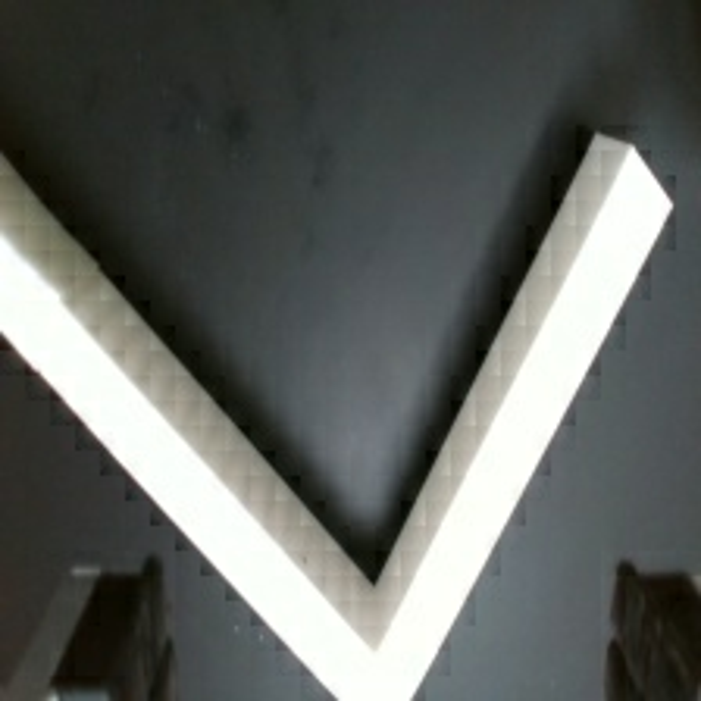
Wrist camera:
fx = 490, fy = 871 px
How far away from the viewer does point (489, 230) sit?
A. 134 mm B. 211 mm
B
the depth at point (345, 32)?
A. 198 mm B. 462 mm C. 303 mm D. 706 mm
A
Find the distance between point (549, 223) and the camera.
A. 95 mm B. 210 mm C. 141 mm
B
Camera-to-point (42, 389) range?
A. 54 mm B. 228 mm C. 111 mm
B
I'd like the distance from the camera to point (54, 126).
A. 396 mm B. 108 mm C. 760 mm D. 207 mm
D
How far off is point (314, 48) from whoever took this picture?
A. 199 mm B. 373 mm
A
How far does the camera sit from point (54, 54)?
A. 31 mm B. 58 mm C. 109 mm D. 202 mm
D
